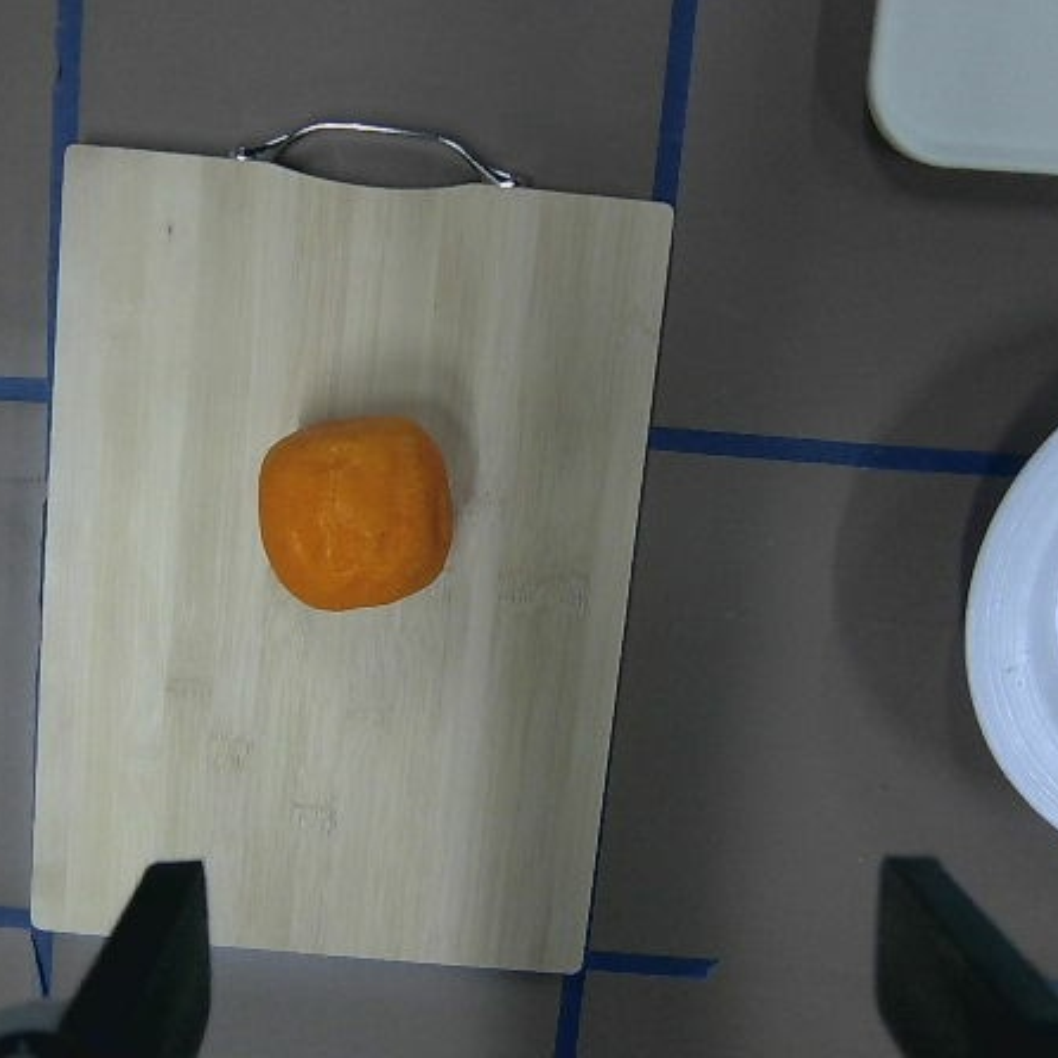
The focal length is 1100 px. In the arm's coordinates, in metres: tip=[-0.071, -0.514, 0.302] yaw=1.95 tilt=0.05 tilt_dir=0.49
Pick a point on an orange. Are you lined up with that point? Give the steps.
Orange: pixel (354, 499)
Spot straight below the gripper: (473, 518)
Offset right in the image ≈ -0.043 m
Offset up in the image ≈ 0.021 m
Image right, in the arm's axes = (cos(yaw), sin(yaw)) = (cos(1.95), sin(1.95)) = (-0.370, 0.929)
Image up, in the arm's axes = (-sin(yaw), cos(yaw)) = (-0.929, -0.370)
Move = offset right × image right + offset up × image up = -0.043 × (-0.370, 0.929) + 0.021 × (-0.929, -0.370) = (-0.004, -0.048) m
Target = tip + move = (-0.071, -0.514) + (-0.004, -0.048) = (-0.075, -0.562) m
Distance to move = √((-0.004)² + (-0.048)²) = 0.048 m
Lined up (within 0.02 m)? 0.048 ≥ 0.02, so no
